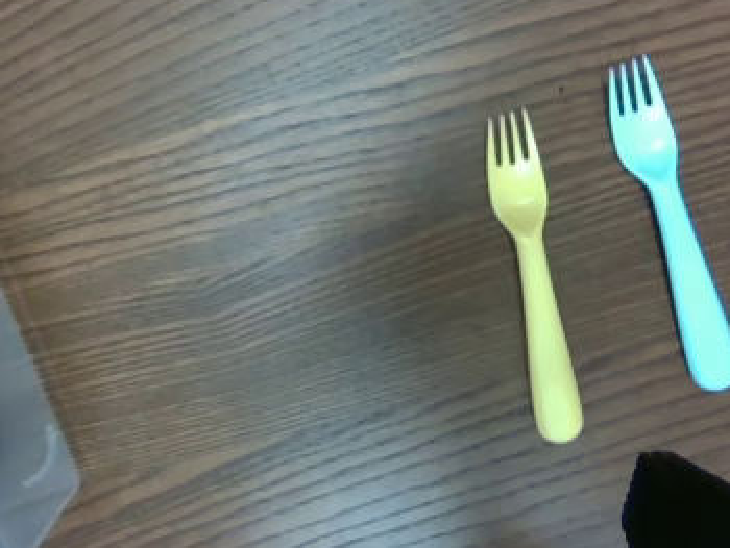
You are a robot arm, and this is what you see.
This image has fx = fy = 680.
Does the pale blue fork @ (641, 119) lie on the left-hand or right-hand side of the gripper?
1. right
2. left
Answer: 1
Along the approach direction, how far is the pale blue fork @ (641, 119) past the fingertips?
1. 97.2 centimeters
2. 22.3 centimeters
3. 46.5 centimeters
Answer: 2
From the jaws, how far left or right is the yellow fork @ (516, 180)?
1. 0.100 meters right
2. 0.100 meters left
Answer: 1
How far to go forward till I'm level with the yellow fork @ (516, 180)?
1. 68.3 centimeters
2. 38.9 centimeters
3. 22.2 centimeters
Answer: 3
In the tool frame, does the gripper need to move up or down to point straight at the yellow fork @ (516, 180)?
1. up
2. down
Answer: 2
